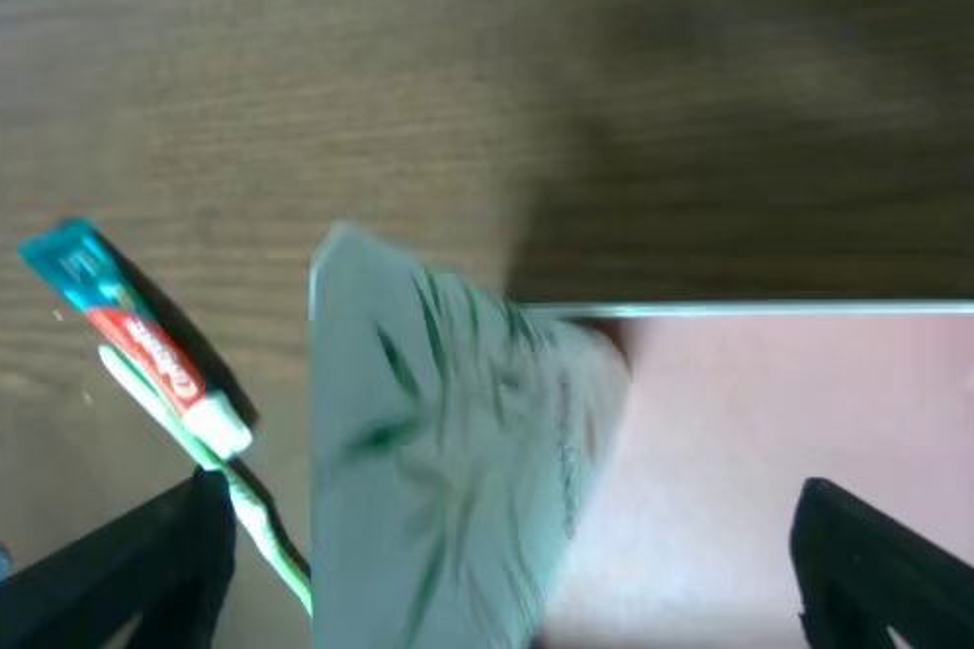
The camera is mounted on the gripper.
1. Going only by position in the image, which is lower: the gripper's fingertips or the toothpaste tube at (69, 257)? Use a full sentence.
The gripper's fingertips are lower in the image.
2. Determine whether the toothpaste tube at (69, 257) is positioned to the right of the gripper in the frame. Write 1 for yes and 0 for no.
0
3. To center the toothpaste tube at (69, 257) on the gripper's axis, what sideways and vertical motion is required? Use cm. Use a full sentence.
It's 21.8 centimetres left and 4.0 centimetres down in the gripper's frame.
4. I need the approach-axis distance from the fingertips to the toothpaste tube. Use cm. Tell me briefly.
Approximately 21.3 centimetres.
